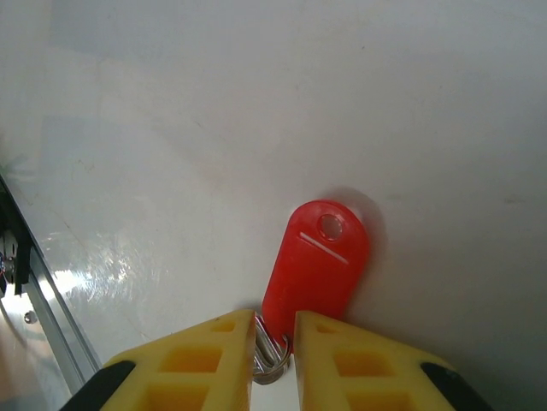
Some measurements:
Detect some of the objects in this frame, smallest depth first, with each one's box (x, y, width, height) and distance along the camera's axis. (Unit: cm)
red plastic key tag: [262, 200, 108, 142], 8.4 cm
metal key ring: [253, 314, 39, 70], 10.4 cm

